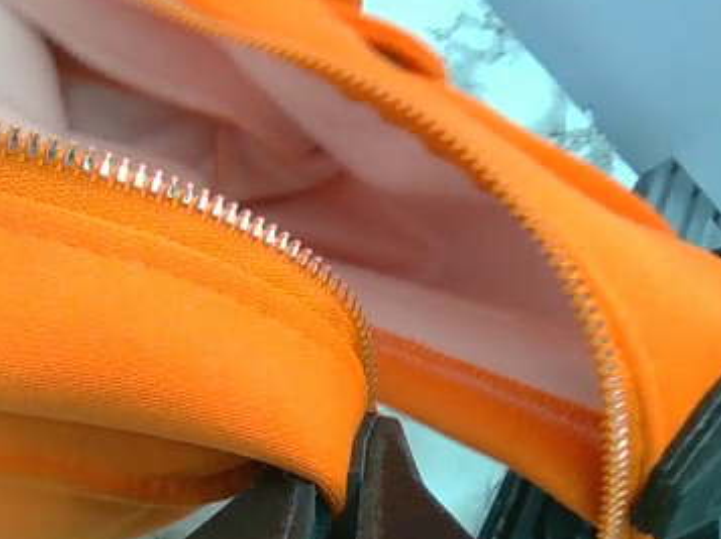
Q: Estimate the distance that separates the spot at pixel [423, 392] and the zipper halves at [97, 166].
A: around 3.8 inches
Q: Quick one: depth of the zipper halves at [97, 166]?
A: around 4.1 inches
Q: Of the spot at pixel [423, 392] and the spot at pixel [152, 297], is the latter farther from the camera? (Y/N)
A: N
